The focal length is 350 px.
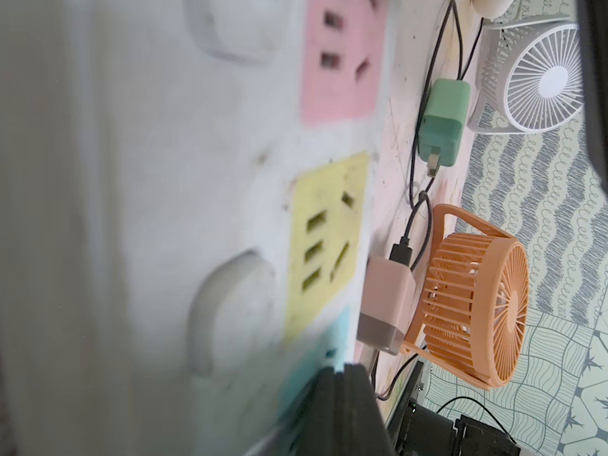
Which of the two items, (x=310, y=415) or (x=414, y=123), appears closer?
(x=310, y=415)

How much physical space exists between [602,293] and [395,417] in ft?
1.476

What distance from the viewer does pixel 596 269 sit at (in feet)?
1.949

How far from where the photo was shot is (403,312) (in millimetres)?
208

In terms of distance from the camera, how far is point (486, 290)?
0.980 ft

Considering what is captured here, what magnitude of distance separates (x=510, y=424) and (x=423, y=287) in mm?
590

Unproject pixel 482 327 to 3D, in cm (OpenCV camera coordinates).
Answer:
(15.3, 7.9, 29.9)

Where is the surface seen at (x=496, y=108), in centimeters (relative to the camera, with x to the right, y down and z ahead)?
(25.6, -14.9, 43.4)

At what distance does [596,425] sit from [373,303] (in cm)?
74.5

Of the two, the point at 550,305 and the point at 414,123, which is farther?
the point at 550,305

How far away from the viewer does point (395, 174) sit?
0.220m

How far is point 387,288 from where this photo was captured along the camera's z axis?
0.202m

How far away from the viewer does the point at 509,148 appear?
62.8 centimetres

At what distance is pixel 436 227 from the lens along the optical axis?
1.253ft

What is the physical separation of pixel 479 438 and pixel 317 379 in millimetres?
434

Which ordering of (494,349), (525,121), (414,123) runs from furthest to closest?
1. (525,121)
2. (494,349)
3. (414,123)

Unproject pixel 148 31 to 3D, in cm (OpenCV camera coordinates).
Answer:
(-1.7, -2.0, 3.9)

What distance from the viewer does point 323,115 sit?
0.201ft

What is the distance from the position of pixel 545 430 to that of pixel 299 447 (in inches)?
33.94

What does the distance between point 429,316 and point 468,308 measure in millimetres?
43

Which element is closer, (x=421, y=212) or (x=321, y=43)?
(x=321, y=43)

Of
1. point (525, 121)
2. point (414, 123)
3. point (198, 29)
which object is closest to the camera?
point (198, 29)

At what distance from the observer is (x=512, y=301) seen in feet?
1.098
